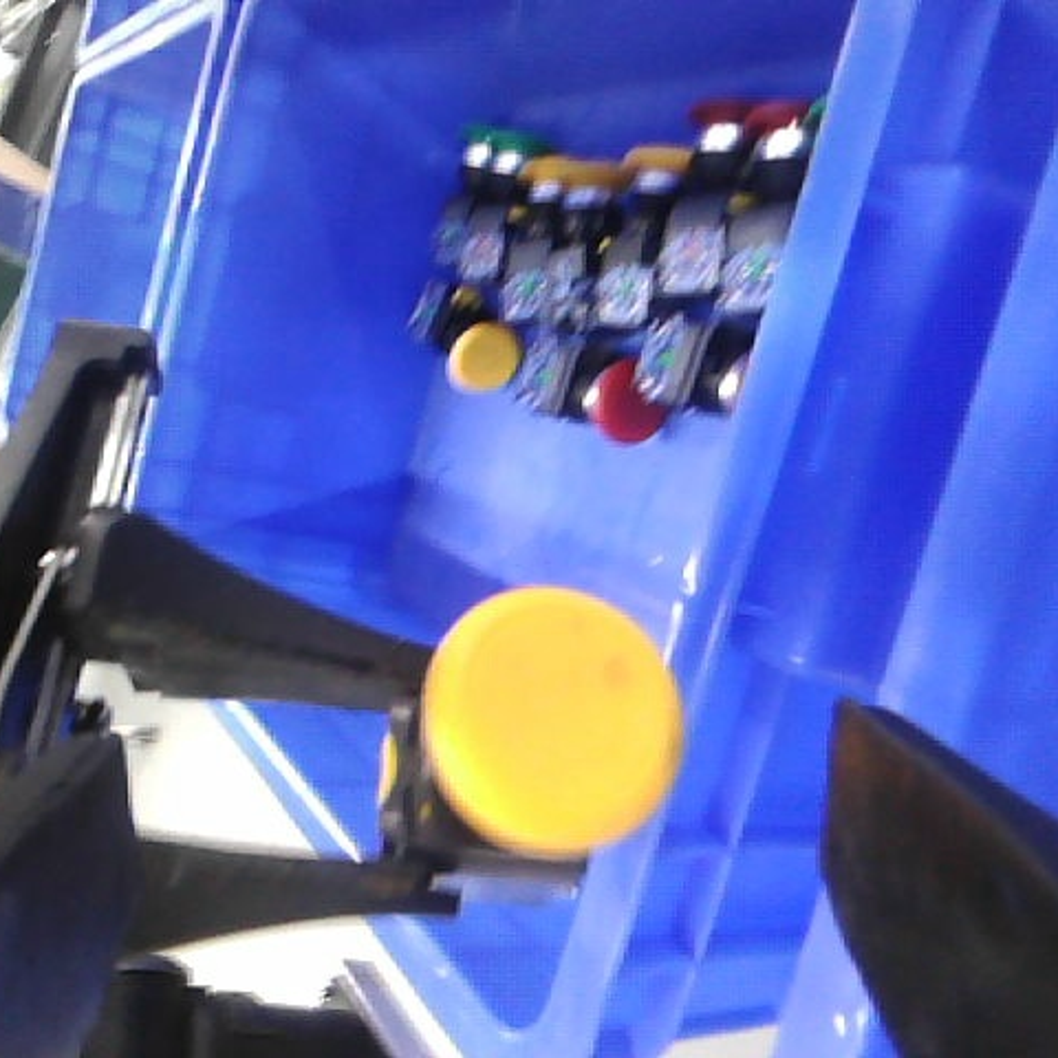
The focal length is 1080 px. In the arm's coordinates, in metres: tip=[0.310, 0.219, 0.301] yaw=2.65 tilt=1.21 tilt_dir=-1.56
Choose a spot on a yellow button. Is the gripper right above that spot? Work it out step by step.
Yellow button: at (554, 715)
Going straight down, the gripper lands at: (959, 914)
Error right in the image ≈ -0.013 m
Error up in the image ≈ 0.020 m
Image right, in the arm's axes = (cos(yaw), sin(yaw)) = (cos(2.65), sin(2.65)) = (-0.882, 0.472)
Image up, in the arm's axes = (-sin(yaw), cos(yaw)) = (-0.472, -0.882)
Move = error right × image right + error up × image up = -0.013 × (-0.882, 0.472) + 0.020 × (-0.472, -0.882) = (0.002, -0.024) m
Goal = tip + move = (0.310, 0.219) + (0.002, -0.024) = (0.312, 0.195) m
Length of the move = √(0.002² + (-0.024)²) = 0.024 m
Lined up (within 0.02 m)? 0.024 ≥ 0.02, so no
